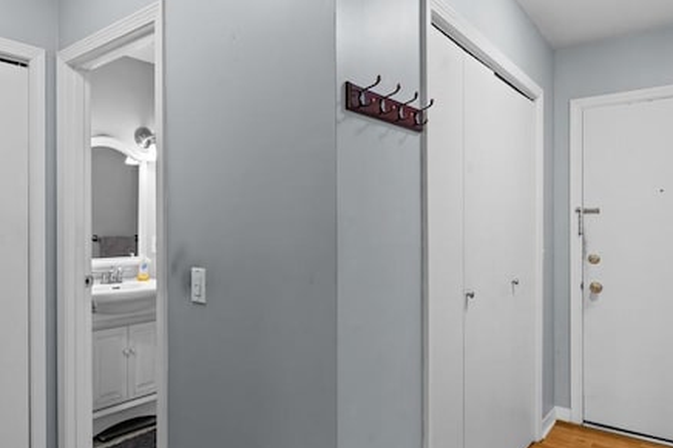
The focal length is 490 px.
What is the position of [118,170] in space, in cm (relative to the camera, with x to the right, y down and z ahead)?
(-158, -38, 338)

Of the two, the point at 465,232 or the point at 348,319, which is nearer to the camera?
the point at 348,319

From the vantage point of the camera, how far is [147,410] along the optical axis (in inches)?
122

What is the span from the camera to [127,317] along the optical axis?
2.92 m

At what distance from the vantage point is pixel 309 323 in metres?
1.33

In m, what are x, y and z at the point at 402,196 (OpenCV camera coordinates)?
(0.20, -0.08, 1.60)

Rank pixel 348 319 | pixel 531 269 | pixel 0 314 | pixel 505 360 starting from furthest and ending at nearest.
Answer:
pixel 531 269 → pixel 505 360 → pixel 0 314 → pixel 348 319

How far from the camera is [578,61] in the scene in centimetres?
342

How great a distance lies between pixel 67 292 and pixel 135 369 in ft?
3.49

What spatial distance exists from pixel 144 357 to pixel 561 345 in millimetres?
2777

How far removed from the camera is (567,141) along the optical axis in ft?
11.3

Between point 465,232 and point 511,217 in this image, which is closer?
point 465,232

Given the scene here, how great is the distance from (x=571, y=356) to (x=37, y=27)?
3.64m

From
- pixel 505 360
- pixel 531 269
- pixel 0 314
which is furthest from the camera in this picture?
pixel 531 269

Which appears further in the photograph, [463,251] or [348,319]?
[463,251]

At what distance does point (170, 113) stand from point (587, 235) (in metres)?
2.82

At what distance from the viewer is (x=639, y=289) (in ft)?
10.5

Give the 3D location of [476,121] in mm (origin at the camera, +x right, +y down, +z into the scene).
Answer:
(592, -442, 2217)

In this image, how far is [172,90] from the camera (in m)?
1.70

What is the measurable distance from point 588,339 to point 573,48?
6.23 ft

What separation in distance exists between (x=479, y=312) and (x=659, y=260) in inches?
63.9

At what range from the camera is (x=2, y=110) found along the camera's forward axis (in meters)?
2.00

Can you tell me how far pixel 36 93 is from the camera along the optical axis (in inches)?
82.7
